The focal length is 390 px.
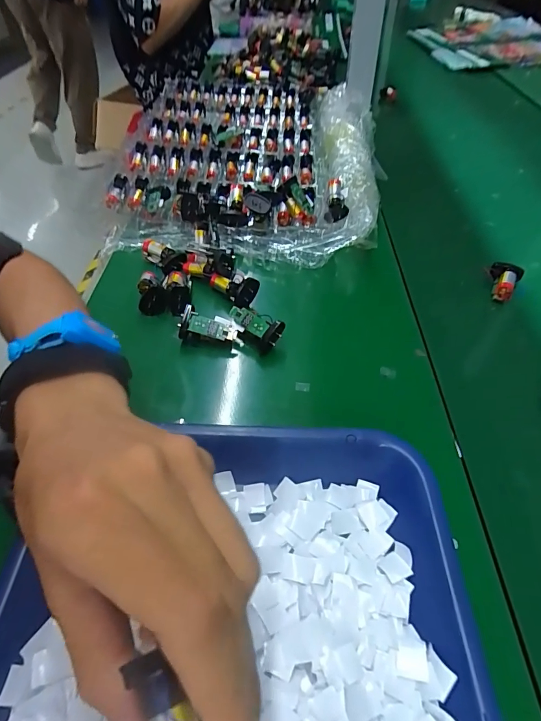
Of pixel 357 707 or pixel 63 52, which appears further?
pixel 63 52

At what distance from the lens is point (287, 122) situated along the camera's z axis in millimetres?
700

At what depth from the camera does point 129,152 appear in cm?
57.8

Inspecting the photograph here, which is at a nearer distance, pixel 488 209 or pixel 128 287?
pixel 128 287

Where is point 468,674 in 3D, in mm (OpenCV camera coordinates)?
(97, 153, 188)

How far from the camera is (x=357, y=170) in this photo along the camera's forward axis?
51.4 centimetres

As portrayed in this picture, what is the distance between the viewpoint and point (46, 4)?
1717 millimetres

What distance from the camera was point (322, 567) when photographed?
0.238 metres

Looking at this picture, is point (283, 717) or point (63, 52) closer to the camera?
point (283, 717)

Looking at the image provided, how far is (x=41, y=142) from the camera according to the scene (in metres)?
2.251

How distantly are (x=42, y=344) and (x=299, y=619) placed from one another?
20.9cm

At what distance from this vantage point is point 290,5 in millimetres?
1438

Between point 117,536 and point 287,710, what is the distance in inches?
5.93

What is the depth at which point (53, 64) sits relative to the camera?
75.12 inches

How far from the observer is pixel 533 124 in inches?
29.42

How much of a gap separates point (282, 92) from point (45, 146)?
215.1 cm

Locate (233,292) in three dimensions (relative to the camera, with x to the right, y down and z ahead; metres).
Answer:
(-0.038, -0.070, 0.397)

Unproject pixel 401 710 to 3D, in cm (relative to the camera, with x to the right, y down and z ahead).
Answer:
(6.5, 17.2, 19.0)

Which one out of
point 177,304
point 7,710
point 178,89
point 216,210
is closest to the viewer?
point 7,710

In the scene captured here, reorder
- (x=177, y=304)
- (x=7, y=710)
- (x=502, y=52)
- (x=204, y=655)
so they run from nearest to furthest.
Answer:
1. (x=204, y=655)
2. (x=7, y=710)
3. (x=177, y=304)
4. (x=502, y=52)

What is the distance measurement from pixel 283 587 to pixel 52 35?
2.482 metres

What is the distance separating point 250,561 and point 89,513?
2.21 inches

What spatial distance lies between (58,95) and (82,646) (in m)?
2.623
